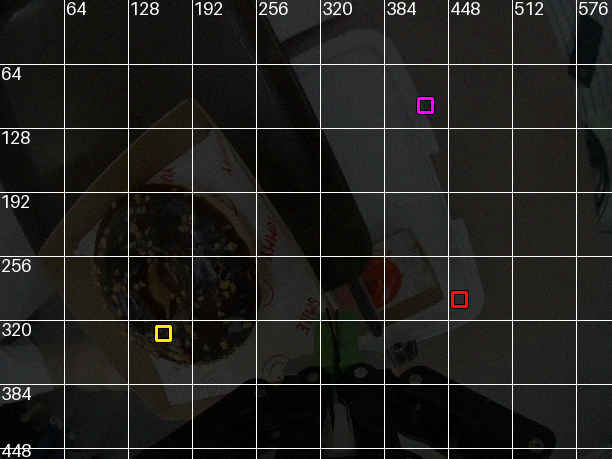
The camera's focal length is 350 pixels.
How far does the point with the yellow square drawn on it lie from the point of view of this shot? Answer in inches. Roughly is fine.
6 inches
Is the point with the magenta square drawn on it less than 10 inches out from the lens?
nope
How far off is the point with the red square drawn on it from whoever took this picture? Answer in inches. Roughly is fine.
20 inches
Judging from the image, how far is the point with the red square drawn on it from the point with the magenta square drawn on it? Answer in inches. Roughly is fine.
12 inches
